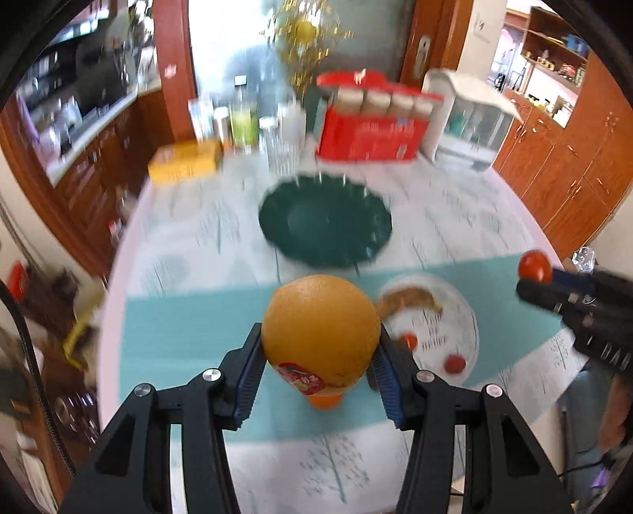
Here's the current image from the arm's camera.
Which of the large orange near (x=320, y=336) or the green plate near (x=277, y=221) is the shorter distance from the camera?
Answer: the large orange
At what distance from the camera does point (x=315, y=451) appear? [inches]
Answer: 9.6 inches
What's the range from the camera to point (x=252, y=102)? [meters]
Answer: 0.491 meters
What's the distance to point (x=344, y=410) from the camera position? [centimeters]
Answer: 27.6 centimeters
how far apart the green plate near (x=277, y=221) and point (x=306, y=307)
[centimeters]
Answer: 35.8 centimeters
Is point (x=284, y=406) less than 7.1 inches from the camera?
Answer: no
